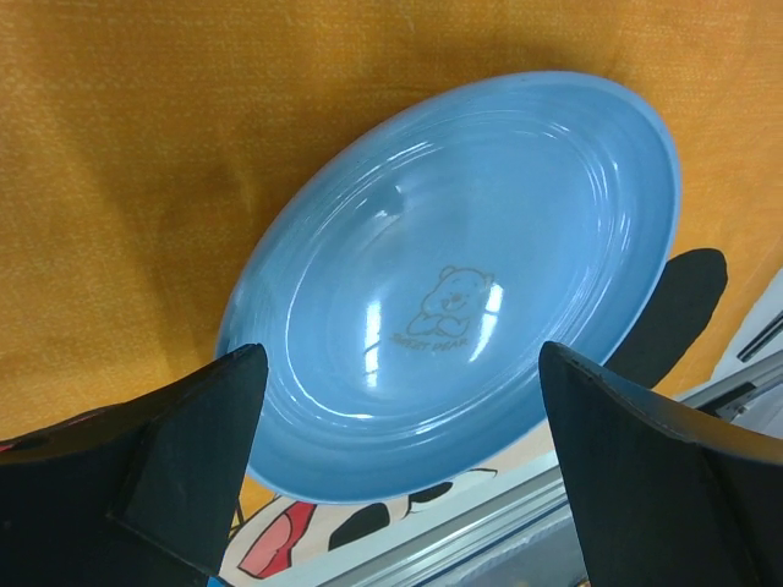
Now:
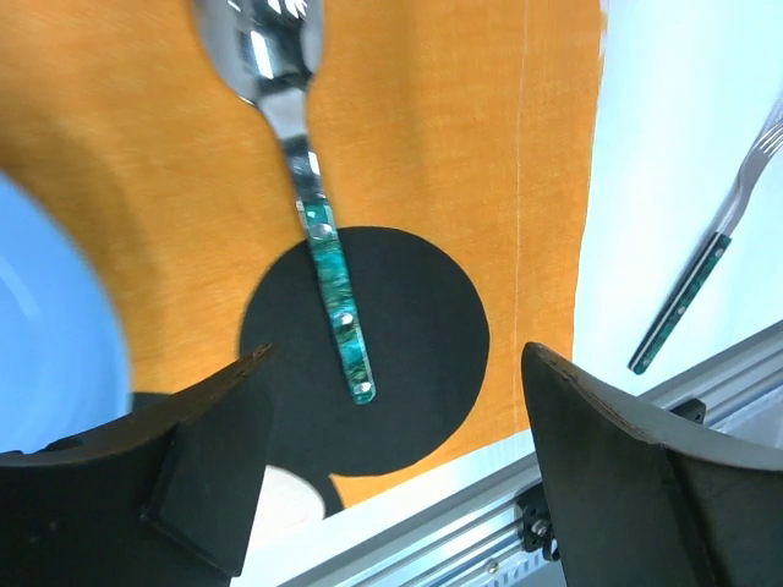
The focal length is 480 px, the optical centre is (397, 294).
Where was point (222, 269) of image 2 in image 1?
hidden
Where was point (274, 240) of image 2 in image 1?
[674, 252]
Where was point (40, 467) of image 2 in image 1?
on the gripper
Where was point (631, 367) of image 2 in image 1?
[740, 357]
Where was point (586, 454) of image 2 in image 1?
on the gripper
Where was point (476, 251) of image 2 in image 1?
[739, 270]
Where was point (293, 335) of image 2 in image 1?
hidden
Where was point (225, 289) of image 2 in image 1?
hidden
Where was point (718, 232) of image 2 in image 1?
out of view
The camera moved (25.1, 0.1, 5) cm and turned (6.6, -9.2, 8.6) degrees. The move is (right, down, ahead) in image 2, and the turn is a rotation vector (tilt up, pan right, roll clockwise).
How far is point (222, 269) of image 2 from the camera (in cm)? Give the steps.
Match in image 1: hidden, so can't triangulate
Depth: about 19.6 cm
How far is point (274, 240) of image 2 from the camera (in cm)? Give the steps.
Match in image 1: (674, 252)
Lens distortion: small
Without the rotation = (674, 252) rotated by (-6.6, 9.2, -8.6) degrees = (778, 254)
Shift in x = 778 - 274 = 504 px
Pixels from centre = 778 - 397 = 381 px
Depth = (focal length * move right - pixels from centre * move ahead) / shift = (480 * 25.1 - 381 * 5) / 504 = (12048 - 1905) / 504 = 10143 / 504 = 20.1 cm
